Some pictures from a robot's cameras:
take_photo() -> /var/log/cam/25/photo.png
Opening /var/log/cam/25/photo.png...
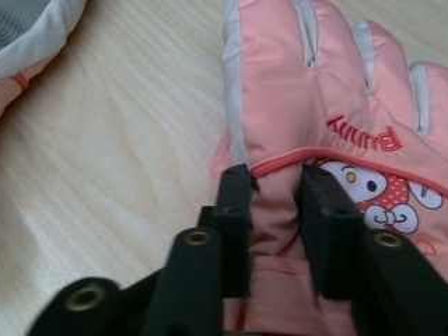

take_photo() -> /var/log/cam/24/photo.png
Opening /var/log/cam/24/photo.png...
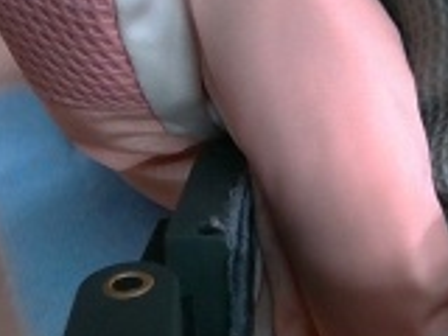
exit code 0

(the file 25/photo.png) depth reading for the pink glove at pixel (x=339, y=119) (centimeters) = 10
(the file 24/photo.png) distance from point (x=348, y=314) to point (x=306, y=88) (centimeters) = 3
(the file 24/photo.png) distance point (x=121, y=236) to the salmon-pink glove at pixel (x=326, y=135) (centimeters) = 11
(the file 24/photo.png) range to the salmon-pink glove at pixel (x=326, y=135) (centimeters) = 7
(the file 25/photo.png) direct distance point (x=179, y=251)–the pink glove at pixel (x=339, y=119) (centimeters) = 7
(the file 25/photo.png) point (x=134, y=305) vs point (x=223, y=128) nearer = point (x=134, y=305)
